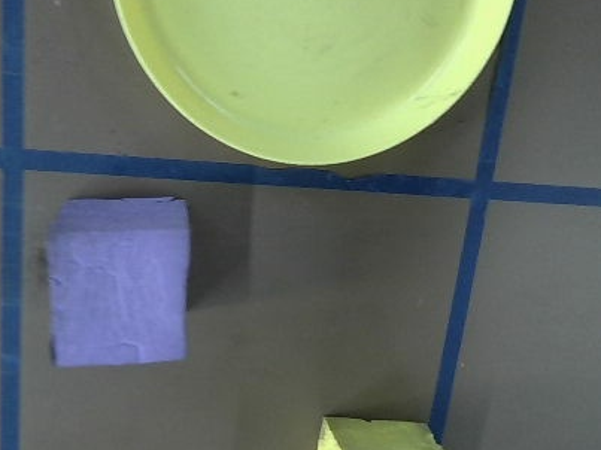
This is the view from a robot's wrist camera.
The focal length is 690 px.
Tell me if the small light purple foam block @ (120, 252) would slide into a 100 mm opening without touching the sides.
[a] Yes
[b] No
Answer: a
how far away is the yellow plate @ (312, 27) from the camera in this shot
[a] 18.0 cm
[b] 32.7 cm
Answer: b
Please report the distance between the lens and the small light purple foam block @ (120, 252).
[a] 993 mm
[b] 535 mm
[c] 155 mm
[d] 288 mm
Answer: d
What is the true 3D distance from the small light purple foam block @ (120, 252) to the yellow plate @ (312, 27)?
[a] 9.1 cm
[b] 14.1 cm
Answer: b
